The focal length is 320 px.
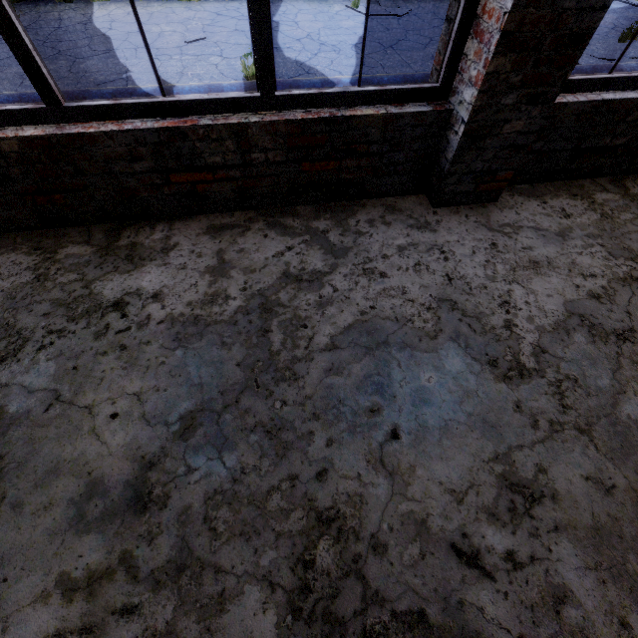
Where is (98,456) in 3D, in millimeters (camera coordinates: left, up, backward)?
(1131, -702, -1634)

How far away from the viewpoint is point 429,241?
253cm

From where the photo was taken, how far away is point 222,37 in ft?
26.3

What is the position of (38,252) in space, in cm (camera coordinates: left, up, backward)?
(209, 49, -237)

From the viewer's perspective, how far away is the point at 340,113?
2197 millimetres

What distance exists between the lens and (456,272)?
2363mm

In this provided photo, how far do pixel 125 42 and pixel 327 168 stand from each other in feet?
29.3

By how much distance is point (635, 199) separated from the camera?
2.89 meters

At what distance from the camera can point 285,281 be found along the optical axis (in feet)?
7.48

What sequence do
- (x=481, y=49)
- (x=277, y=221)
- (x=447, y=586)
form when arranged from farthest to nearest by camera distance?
(x=277, y=221), (x=481, y=49), (x=447, y=586)

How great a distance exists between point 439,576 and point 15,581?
1.82m

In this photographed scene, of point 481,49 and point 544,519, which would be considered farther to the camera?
point 481,49

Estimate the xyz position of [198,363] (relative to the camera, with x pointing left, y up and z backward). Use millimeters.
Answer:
(724, -268, -1924)

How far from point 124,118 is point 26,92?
2754 mm

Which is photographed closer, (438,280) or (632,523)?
(632,523)

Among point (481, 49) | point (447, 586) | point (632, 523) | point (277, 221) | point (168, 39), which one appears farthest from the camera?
point (168, 39)

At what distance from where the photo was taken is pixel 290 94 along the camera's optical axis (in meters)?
2.12

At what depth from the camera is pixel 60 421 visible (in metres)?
1.72

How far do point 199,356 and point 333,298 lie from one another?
943 millimetres

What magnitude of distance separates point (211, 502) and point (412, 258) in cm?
203

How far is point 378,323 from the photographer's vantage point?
6.91ft

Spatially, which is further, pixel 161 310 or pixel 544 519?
pixel 161 310

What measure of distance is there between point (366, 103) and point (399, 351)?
1752 mm
